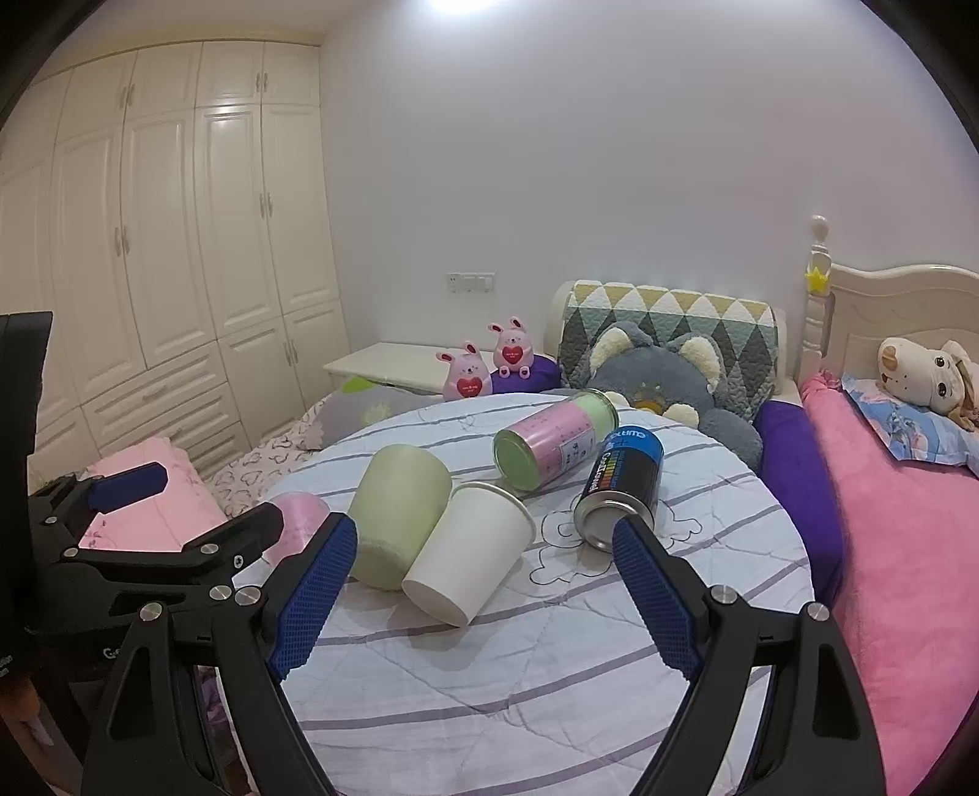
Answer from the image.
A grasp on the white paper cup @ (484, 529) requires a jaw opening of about 0.059 m.
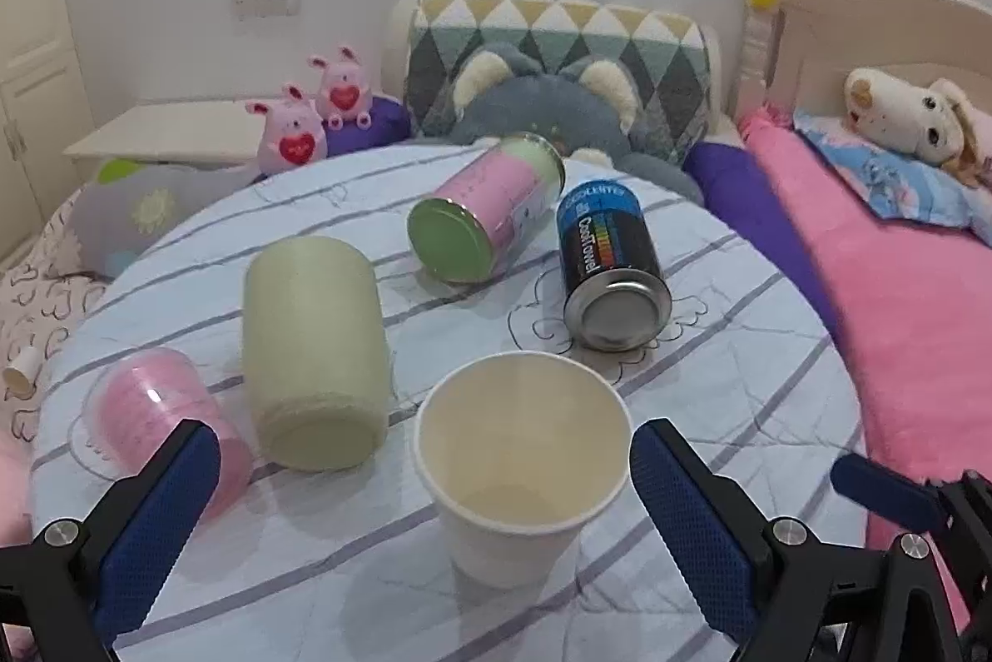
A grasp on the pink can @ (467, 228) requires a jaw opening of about 0.061 m.
